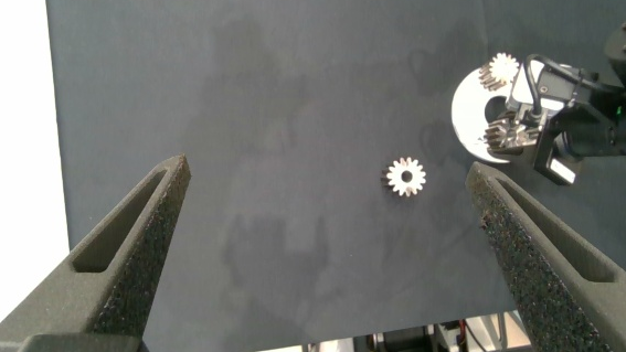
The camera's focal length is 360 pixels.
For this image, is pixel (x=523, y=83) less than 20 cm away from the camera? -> No.
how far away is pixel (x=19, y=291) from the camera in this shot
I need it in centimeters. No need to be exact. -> About 42 cm.
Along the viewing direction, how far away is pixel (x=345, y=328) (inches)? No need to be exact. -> About 19 in.
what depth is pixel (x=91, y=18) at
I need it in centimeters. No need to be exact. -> About 46 cm.
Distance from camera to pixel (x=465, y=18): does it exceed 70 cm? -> No.
